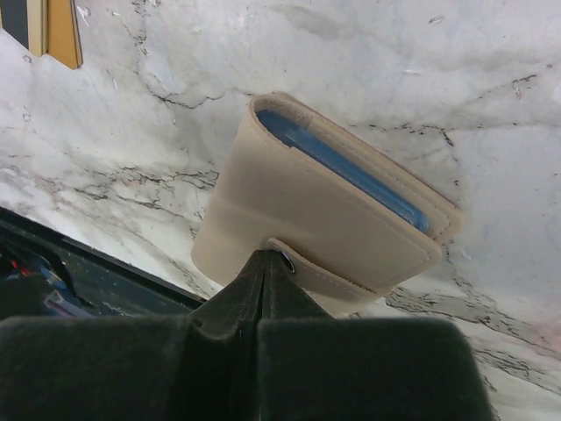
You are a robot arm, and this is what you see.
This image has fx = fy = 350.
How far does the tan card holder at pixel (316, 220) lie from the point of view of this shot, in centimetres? 12.3 cm
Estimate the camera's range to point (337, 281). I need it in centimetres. 13.2 cm
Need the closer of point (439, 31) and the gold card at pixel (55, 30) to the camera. point (439, 31)
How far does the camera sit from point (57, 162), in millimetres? 203 mm
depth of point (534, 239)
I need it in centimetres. 10.5 cm
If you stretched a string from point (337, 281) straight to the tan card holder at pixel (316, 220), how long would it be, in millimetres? 27 mm
